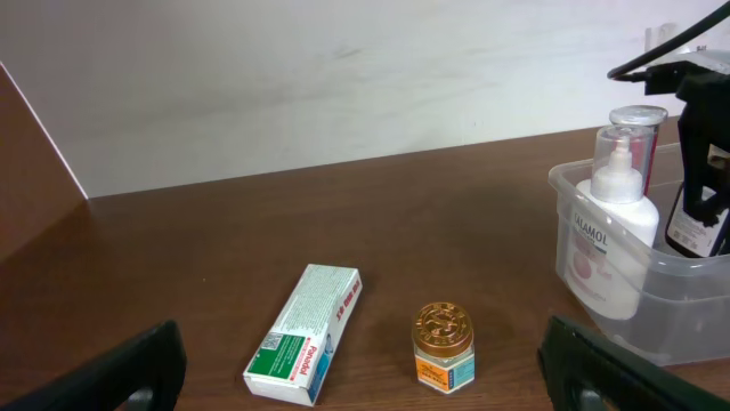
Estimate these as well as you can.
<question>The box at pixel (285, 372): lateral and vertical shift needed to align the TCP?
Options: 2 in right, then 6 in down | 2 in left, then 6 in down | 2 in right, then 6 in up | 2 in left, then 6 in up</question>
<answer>2 in left, then 6 in down</answer>
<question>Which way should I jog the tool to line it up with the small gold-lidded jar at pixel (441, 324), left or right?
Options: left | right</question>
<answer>right</answer>
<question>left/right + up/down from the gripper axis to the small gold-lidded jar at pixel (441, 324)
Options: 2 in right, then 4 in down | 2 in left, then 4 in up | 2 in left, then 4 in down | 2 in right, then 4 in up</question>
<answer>2 in right, then 4 in down</answer>
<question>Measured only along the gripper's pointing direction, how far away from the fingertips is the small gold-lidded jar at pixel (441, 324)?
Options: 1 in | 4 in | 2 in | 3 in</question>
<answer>4 in</answer>
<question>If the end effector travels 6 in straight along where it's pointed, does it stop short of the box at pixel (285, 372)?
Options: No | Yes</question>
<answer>No</answer>
